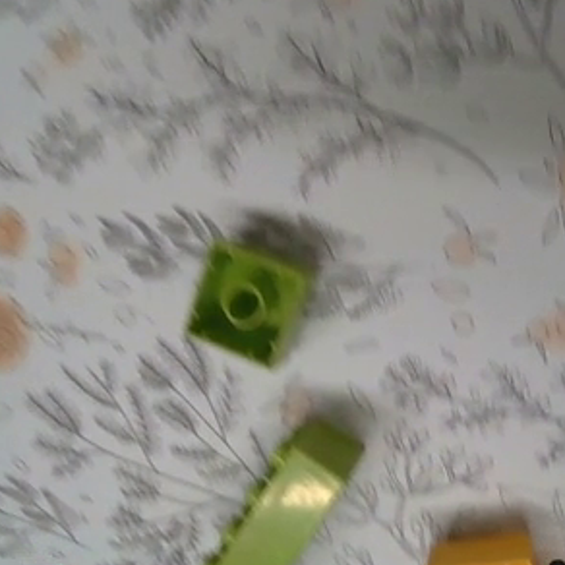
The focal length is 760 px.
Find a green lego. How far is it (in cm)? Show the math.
Position in the image: (289, 504)
Opposite edges: (246, 503), (308, 542)
Size in the image = sqrt((308 - 246)**2 + (542 - 503)**2) = 73 px
Actual size ~ 2.3 cm
Depth = focal length * actual size / size in the image = 760 * 2.3 / 73 = 23.9 cm
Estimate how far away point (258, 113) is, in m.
0.247
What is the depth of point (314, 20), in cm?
23.8
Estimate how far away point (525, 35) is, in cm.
22.3
